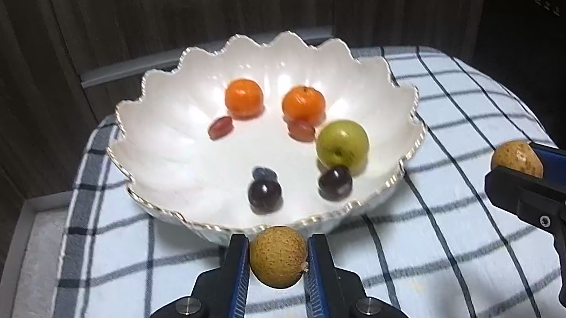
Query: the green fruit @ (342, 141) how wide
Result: 1.8 in
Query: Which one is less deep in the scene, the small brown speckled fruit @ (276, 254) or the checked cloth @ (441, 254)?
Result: The small brown speckled fruit
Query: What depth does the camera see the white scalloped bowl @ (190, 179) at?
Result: 12.0 in
